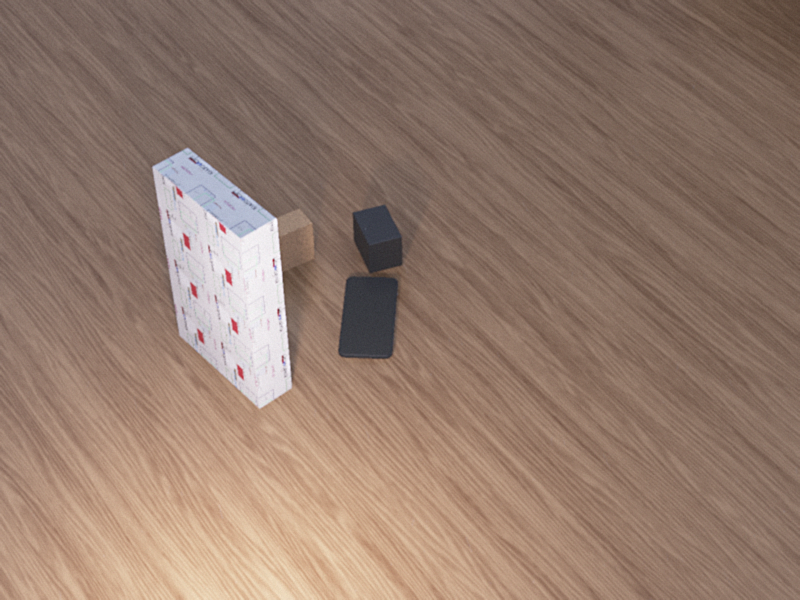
**Question:** Can you tell how far the phone near (x=368, y=317) is from the camera? Answer in a sentence.
**Answer:** Relative to the camera, the phone near (x=368, y=317) sits at a depth of 2.23 m.

**Question:** Which one is deeper in the image, the point at (x=107, y=15) or the box near (x=377, y=238)? Answer in a sentence.
**Answer:** Between the box near (x=377, y=238) and the point at (x=107, y=15), the greater distance from the camera belongs to the point at (x=107, y=15).

**Question:** the depth at the point at (x=375, y=341)? Answer in a sentence.
**Answer:** The point at (x=375, y=341) is at a depth of 2.20 m.

**Question:** What is the depth value of the point at (x=359, y=223)? Answer in a sentence.
**Answer:** The point at (x=359, y=223) lies at roughly 2.29 m from the camera.

**Question:** Determine the distance from the point at (x=566, y=425) to the box near (x=377, y=238). Reply in plain English.
**Answer:** Straight-line distance, the point at (x=566, y=425) to the box near (x=377, y=238): 0.41 m.

**Question:** From the camera's viewpoint, is the point at (x=275, y=238) closer in than the point at (x=667, y=108)? Reply YES or NO.
**Answer:** YES

**Question:** how far away is the phone near (x=368, y=317) from the point at (x=667, y=108)
Answer in a sentence.
**Answer:** The distance from the point at (x=667, y=108) to the phone near (x=368, y=317) is 0.69 m.

**Question:** What's the z-distance of the point at (x=566, y=425) from the camera? Answer in a sentence.
**Answer:** The z-distance from the camera to the point at (x=566, y=425) is 2.09 m.

